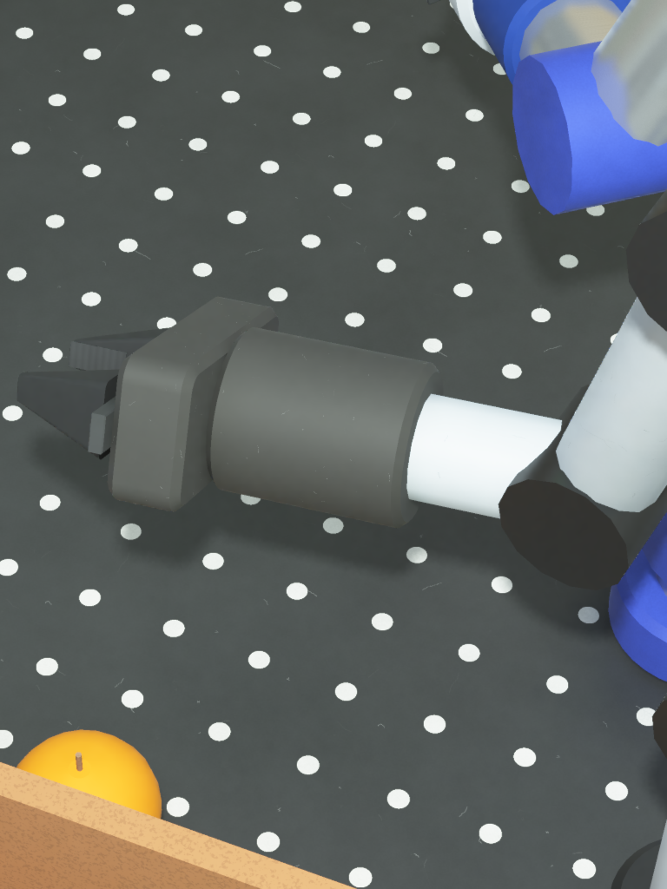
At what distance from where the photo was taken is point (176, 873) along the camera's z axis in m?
0.91

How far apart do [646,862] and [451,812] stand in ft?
0.31

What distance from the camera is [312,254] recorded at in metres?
1.27

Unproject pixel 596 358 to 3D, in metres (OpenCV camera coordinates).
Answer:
(0.131, -0.043, 1.233)

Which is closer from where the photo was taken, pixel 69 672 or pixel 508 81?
pixel 69 672

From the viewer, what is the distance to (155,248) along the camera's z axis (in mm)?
1275

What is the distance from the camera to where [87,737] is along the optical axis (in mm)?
1011

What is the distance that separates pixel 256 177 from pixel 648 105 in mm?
406

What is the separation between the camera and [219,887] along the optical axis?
35.62 inches

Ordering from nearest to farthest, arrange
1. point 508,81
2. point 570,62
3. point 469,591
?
point 570,62, point 469,591, point 508,81

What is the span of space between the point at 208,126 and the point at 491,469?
18.41 inches

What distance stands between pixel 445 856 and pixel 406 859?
17 mm

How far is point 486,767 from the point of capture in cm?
107.3

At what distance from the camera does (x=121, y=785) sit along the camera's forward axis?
996 millimetres

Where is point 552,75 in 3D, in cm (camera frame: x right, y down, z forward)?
(8.5, -14.3, 95.5)

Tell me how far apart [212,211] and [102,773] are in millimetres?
393

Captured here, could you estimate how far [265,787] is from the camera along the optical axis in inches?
41.85

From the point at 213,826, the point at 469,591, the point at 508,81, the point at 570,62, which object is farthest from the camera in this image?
the point at 508,81

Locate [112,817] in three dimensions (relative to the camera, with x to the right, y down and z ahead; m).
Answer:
(-0.082, 0.138, 0.912)

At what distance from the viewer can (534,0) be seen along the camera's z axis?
3.381ft

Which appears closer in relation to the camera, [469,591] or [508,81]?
[469,591]

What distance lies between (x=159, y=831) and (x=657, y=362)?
267 mm
